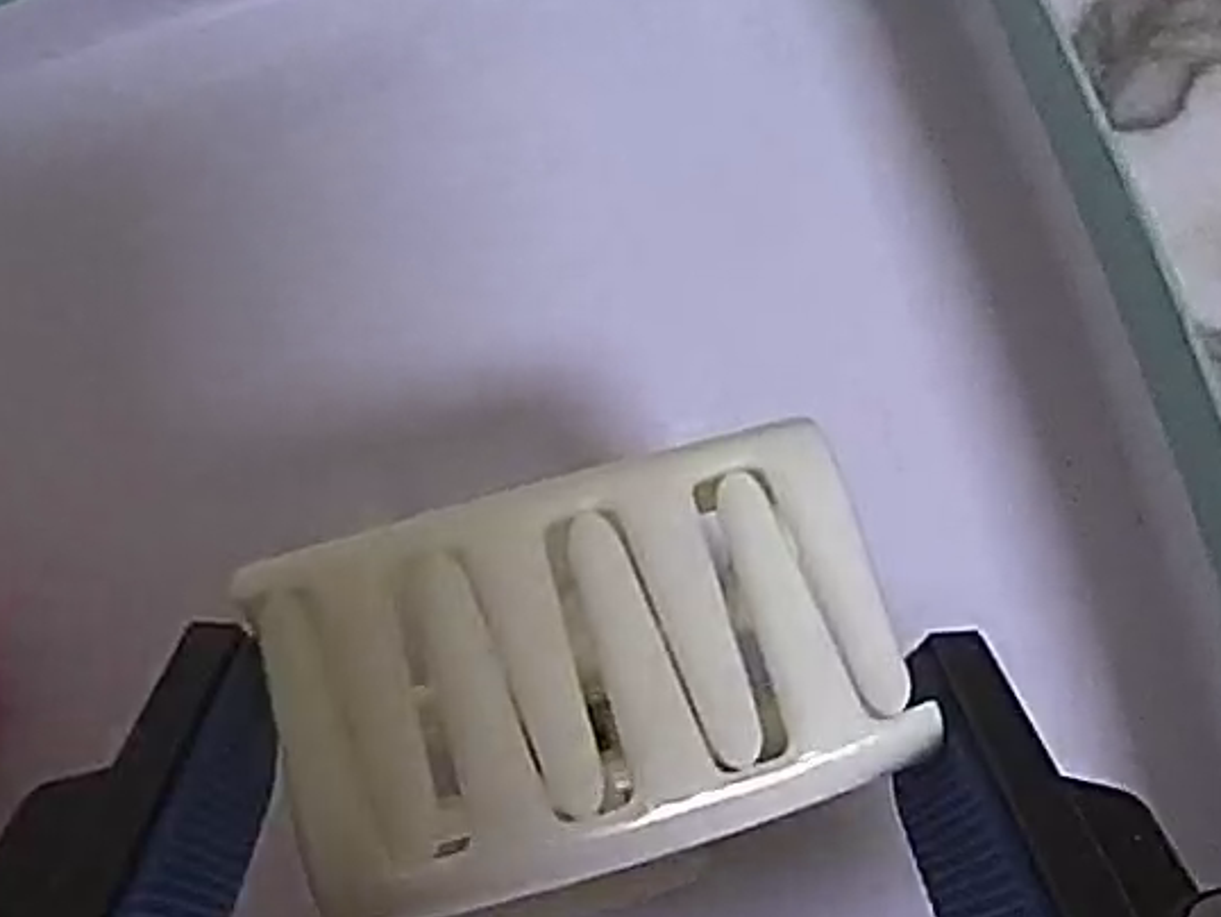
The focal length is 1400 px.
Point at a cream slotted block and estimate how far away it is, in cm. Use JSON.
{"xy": [636, 659], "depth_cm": 10.5}
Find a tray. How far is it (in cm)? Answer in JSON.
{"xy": [511, 116], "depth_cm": 19.0}
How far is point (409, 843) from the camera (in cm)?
10.1
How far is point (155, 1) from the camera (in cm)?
20.4
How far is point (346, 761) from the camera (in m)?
0.10
